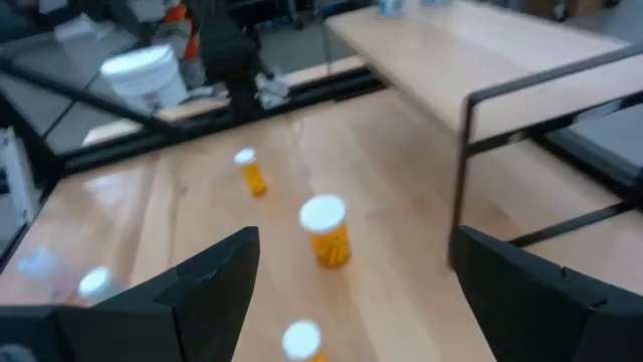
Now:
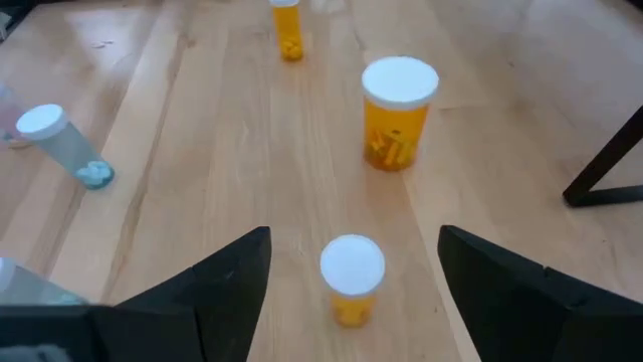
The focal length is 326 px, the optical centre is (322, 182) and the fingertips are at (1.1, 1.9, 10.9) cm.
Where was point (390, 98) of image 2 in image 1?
[318, 226]
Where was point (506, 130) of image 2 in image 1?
[411, 221]
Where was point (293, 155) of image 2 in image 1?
[267, 267]
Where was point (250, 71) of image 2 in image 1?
[230, 206]
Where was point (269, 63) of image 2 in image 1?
[243, 198]
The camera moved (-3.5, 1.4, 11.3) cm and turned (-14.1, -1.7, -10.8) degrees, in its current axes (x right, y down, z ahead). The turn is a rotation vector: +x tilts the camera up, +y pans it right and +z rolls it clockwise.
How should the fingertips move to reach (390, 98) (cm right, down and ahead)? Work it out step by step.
In image 1: (318, 226)
Lens distortion: small
Without the rotation = (318, 226) rotated by (14.1, 1.7, 10.8) degrees = (327, 145)
Disparity in x = 327 - 390 = -63 px
Pixels from centre = 327 - 322 = 5 px
Depth = (focal length * move right - pixels from centre * move ahead) / disparity = (326 * (-3.5) - 5 * 11.3) / (-63) = (-1141 - 56.5) / (-63) = -1197.5 / (-63) = 19.0 cm
Right of the camera = (x - centre x) * depth / focal length = (390 - 322) * 19.0 / 326 = 4.0 cm
Down from the camera = (y - centre y) * depth / focal length = (98 - 182) * 19.0 / 326 = -4.9 cm
Offset = (right, down, depth) - fingertips = (4.0, -4.9, 19.0) - (1.1, 1.9, 10.9) = (2.9, -6.8, 8.1) cm
Would closing now pinch that exact spot? no
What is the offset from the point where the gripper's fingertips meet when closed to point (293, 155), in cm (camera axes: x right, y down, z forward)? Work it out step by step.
In image 1: (267, 267)
Lens distortion: small
Without the rotation = (267, 267) rotated by (14.1, 1.7, 10.8) degrees = (271, 175)
Disparity in x = 271 - 293 = -22 px
Pixels from centre = 271 - 322 = -51 px
Depth = (focal length * move right - pixels from centre * move ahead) / disparity = (326 * (-3.5) - (-51) * 11.3) / (-22) = (-1141 - (-576.3)) / (-22) = -564.7 / (-22) = 25.7 cm
Right of the camera = (x - centre x) * depth / focal length = (293 - 322) * 25.7 / 326 = -2.3 cm
Down from the camera = (y - centre y) * depth / focal length = (155 - 182) * 25.7 / 326 = -2.1 cm
Offset = (right, down, depth) - fingertips = (-2.3, -2.1, 25.7) - (1.1, 1.9, 10.9) = (-3.4, -4.0, 14.8) cm
Would closing now pinch that exact spot? no
